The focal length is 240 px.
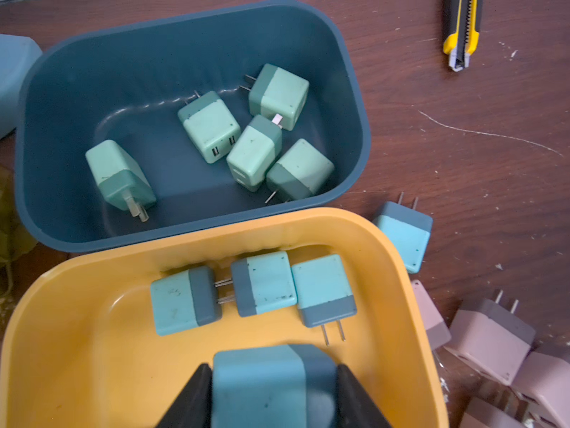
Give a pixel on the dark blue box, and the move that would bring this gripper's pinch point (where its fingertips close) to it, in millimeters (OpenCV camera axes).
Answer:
(49,111), offset (-183, -134, 95)

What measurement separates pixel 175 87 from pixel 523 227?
349 millimetres

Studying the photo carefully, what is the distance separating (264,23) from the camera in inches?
8.37

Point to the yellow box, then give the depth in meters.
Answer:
[49, 333], 0.145 meters

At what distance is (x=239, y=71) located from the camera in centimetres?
24.2

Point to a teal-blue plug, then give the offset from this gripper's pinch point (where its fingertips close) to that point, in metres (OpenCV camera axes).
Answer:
[260,385], offset (-0.001, -0.010, -0.025)

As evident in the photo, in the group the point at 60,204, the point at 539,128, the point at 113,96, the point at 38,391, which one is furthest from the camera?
the point at 539,128

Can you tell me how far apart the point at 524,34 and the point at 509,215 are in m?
0.20

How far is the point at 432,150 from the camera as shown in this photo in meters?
0.25

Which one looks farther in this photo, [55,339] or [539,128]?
[539,128]

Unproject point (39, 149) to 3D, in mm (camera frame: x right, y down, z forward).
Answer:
(-183, -45, 171)

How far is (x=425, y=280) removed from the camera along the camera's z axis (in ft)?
0.70

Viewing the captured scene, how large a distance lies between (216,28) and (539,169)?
12.67 inches

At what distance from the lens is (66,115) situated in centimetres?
20.0

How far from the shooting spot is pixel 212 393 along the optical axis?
7.3 cm

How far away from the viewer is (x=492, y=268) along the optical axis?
22.0 cm

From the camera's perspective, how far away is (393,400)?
0.17 m

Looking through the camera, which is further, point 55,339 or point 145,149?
point 145,149

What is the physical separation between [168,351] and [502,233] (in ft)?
1.01

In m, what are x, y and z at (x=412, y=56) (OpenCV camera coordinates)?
(0.137, -0.159, 0.284)
